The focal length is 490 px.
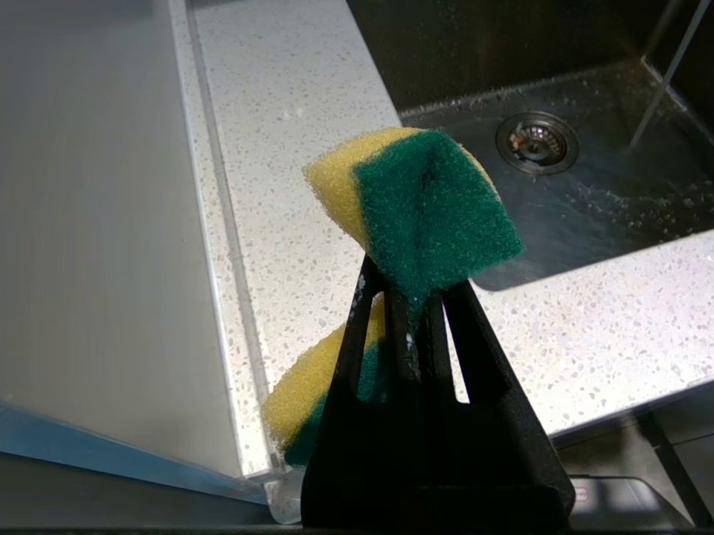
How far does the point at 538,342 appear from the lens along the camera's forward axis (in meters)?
0.314

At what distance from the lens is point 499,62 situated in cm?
68.8

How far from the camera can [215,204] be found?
0.341 meters

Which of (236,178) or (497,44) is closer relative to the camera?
(236,178)

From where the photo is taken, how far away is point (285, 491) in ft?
0.921

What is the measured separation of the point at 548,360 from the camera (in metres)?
0.308

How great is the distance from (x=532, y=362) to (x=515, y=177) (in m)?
0.400

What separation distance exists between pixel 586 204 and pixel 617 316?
1.151 feet

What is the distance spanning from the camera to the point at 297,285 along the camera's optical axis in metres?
0.343

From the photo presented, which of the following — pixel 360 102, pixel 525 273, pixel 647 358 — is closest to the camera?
pixel 647 358

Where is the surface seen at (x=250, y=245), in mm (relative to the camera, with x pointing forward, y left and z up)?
(358, 79, 16)

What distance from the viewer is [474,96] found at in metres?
0.724

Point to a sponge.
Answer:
[424,200]

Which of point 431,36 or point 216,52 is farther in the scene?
point 431,36

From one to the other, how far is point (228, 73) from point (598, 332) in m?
0.363

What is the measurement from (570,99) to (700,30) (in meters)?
0.175

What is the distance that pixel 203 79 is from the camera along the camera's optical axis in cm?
41.7

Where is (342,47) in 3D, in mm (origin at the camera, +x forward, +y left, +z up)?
(437, 13, 198)
